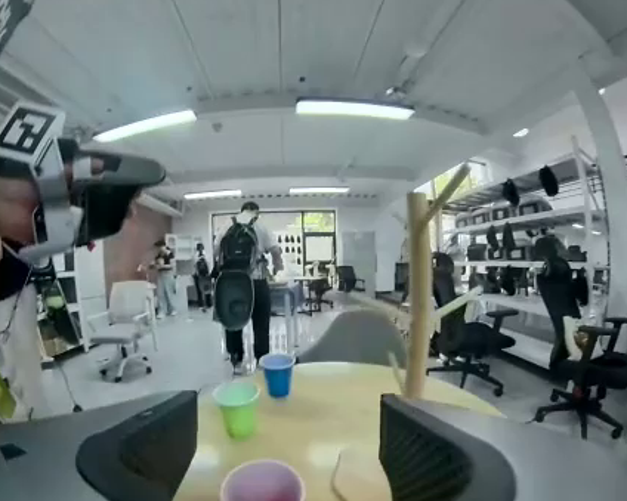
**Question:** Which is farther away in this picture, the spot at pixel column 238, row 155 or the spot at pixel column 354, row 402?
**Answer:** the spot at pixel column 238, row 155

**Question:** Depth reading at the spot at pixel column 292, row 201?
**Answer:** about 5.35 metres

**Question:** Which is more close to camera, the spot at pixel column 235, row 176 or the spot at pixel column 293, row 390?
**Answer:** the spot at pixel column 293, row 390

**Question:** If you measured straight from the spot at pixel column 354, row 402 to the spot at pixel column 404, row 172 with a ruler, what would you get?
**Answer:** about 4.79 metres

